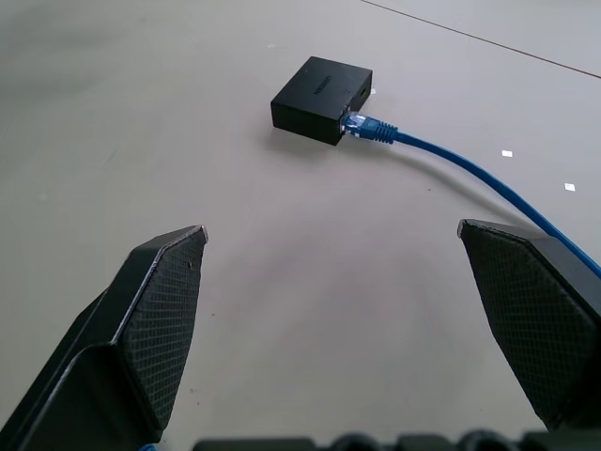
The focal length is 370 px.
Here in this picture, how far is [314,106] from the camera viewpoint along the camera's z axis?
0.715 ft

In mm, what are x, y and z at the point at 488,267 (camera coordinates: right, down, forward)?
(46, 10, 89)

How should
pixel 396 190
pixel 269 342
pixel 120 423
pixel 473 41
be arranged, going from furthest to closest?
pixel 473 41
pixel 396 190
pixel 269 342
pixel 120 423

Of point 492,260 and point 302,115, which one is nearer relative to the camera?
point 492,260

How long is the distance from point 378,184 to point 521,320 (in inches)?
5.22

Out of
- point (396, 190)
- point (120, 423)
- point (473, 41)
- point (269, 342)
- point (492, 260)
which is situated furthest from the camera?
point (473, 41)

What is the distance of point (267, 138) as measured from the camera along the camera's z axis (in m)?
0.234

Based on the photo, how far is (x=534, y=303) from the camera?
70mm

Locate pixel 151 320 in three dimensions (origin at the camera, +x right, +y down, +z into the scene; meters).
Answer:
(-0.026, 0.017, 0.066)

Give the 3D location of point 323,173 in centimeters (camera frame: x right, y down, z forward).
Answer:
(1.6, -3.0, 21.0)

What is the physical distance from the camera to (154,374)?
0.067 meters

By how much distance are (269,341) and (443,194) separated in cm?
11.5

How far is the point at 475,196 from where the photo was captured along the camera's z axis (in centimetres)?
18.8

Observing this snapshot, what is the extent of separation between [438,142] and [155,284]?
19.2 cm

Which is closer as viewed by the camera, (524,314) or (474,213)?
(524,314)

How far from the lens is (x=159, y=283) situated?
6.9cm

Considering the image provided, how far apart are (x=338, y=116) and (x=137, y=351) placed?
0.179 metres

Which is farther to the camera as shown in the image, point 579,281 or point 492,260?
point 492,260

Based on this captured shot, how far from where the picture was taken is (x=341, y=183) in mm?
204

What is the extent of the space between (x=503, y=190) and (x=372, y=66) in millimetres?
138

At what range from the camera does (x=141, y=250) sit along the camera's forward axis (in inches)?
3.01

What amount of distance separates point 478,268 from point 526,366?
1.08 inches

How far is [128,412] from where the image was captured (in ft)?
0.211
